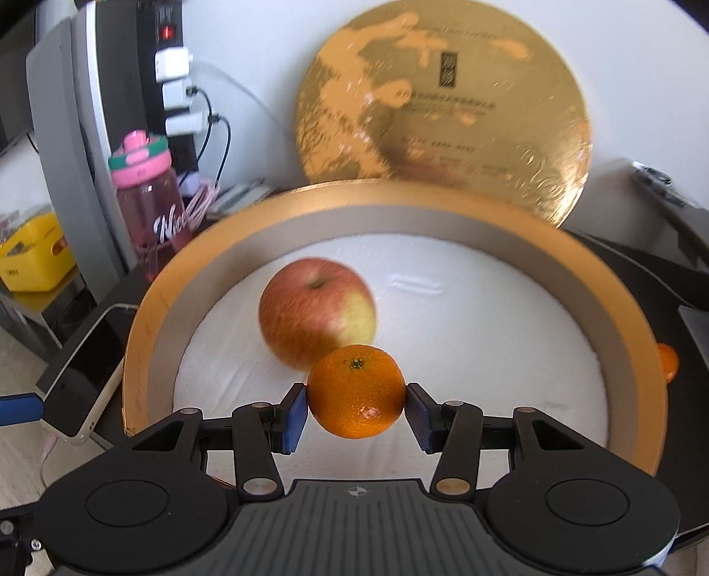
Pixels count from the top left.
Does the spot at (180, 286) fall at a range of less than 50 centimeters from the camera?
Yep

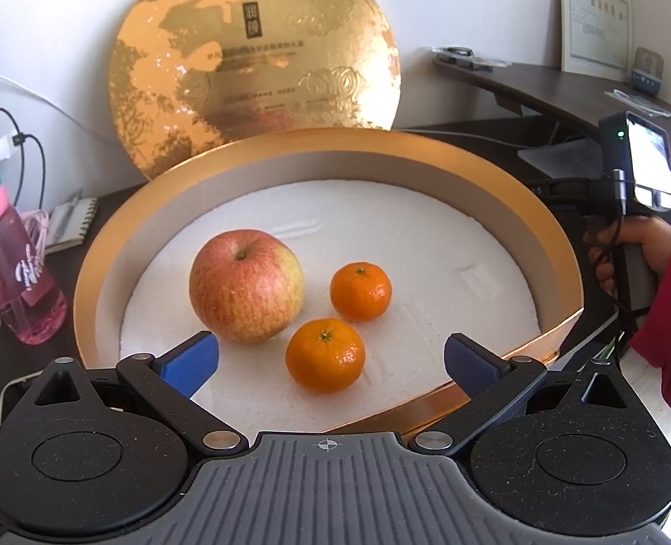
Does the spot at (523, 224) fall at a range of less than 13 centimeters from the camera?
Nope

